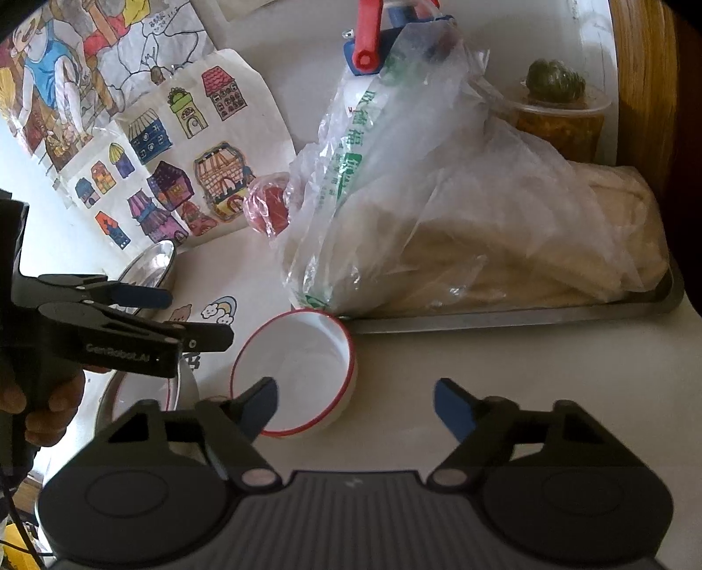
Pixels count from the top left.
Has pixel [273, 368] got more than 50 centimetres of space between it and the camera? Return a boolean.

False

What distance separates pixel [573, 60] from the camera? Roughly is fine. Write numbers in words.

Twenty-two centimetres.

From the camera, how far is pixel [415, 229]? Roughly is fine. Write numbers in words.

Eighteen centimetres.

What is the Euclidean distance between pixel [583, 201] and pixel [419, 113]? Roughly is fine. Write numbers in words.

Eleven centimetres.

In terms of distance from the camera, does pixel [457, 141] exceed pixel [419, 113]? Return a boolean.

True

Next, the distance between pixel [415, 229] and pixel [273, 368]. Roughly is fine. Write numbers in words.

Fourteen centimetres.

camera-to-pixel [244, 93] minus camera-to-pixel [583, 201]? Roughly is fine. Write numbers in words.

Thirteen centimetres.

